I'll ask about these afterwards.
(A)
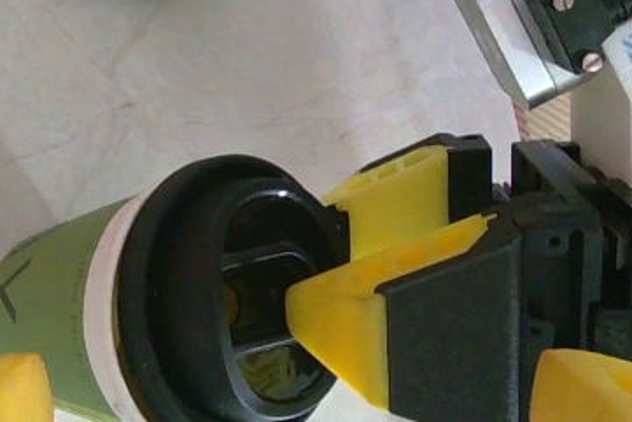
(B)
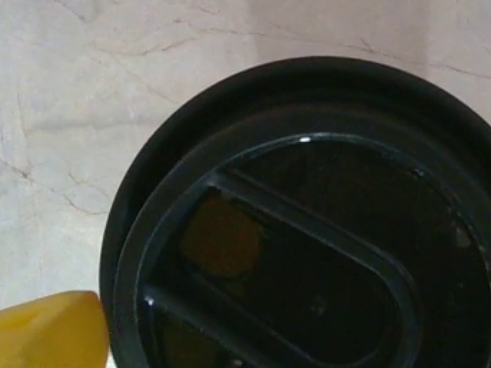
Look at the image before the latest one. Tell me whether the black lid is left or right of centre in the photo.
left

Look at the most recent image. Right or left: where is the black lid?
right

